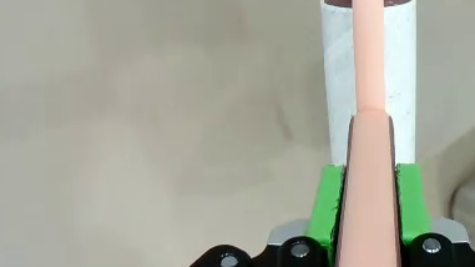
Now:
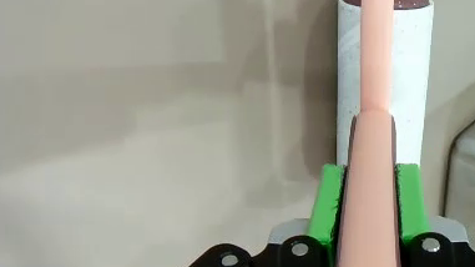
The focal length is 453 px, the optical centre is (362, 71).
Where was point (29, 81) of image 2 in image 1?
[33, 190]
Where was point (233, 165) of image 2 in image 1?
[192, 236]
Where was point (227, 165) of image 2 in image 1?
[186, 237]
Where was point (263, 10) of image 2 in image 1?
[185, 122]
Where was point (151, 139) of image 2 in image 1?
[120, 221]
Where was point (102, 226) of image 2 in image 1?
out of view
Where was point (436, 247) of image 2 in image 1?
on the gripper
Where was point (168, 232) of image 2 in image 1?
out of view
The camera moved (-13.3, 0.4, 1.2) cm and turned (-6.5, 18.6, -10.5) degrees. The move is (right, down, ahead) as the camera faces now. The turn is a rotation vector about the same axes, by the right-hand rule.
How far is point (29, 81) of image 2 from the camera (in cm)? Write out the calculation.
Same point in image 1: (33, 190)
Lens distortion: too large to triangulate
Depth ≈ 11.9 cm
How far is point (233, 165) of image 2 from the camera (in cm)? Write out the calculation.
Same point in image 1: (192, 236)
Lens distortion: too large to triangulate
Depth ≈ 19.6 cm
